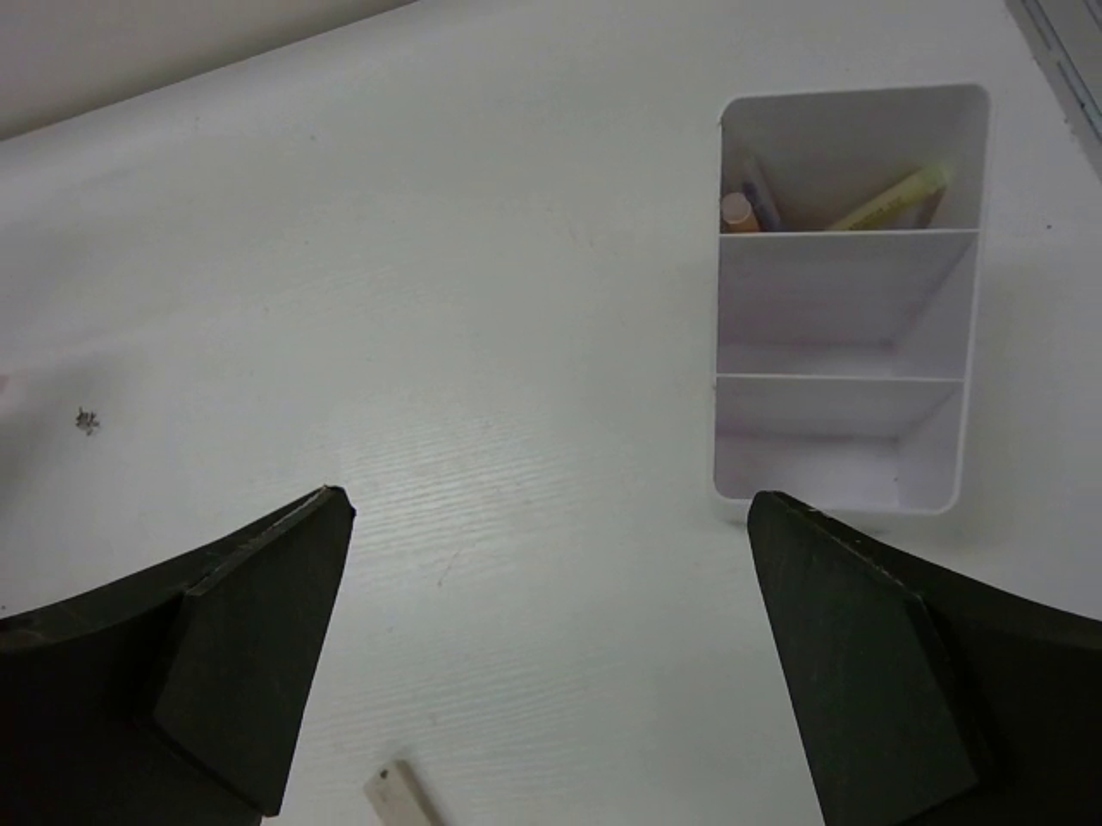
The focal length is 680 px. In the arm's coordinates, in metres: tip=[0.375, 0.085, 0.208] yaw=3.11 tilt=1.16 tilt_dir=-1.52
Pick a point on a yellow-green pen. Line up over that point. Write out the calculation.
Yellow-green pen: pixel (891, 198)
Spot straight below the gripper: (632, 568)
Offset right in the picture ~ 0.122 m
Offset up in the picture ~ 0.145 m
Picture right, in the arm's axes = (cos(yaw), sin(yaw)) = (cos(3.11), sin(3.11)) = (-1.000, 0.032)
Picture up, in the arm's axes = (-sin(yaw), cos(yaw)) = (-0.032, -1.000)
Move = offset right * picture right + offset up * picture up = 0.122 * (-1.000, 0.032) + 0.145 * (-0.032, -1.000) = (-0.127, -0.141) m
New position = tip + move = (0.375, 0.085) + (-0.127, -0.141) = (0.248, -0.056) m
Distance to move = sqrt((-0.127)**2 + (-0.141)**2) = 0.190 m
Lined up before moving (within 0.02 m)? 0.190 >= 0.02, so no
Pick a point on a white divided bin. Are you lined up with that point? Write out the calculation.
White divided bin: pixel (844, 489)
Spot straight below the gripper: (632, 568)
Offset right in the picture ~ 0.105 m
Offset up in the picture ~ 0.035 m
Picture right, in the arm's axes = (cos(yaw), sin(yaw)) = (cos(3.11), sin(3.11)) = (-1.000, 0.032)
Picture up, in the arm's axes = (-sin(yaw), cos(yaw)) = (-0.032, -1.000)
Move = offset right * picture right + offset up * picture up = 0.105 * (-1.000, 0.032) + 0.035 * (-0.032, -1.000) = (-0.106, -0.032) m
New position = tip + move = (0.375, 0.085) + (-0.106, -0.032) = (0.269, 0.053) m
Distance to move = sqrt((-0.106)**2 + (-0.032)**2) = 0.111 m
Lined up (within 0.02 m)? 0.111 >= 0.02, so no
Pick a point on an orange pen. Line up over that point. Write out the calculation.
Orange pen: pixel (741, 210)
Spot straight below the gripper: (632, 568)
Offset right in the picture ~ 0.057 m
Offset up in the picture ~ 0.126 m
Picture right, in the arm's axes = (cos(yaw), sin(yaw)) = (cos(3.11), sin(3.11)) = (-1.000, 0.032)
Picture up, in the arm's axes = (-sin(yaw), cos(yaw)) = (-0.032, -1.000)
Move = offset right * picture right + offset up * picture up = 0.057 * (-1.000, 0.032) + 0.126 * (-0.032, -1.000) = (-0.061, -0.124) m
New position = tip + move = (0.375, 0.085) + (-0.061, -0.124) = (0.314, -0.039) m
Distance to move = sqrt((-0.061)**2 + (-0.124)**2) = 0.138 m
Lined up before moving (within 0.02 m)? 0.138 >= 0.02, so no
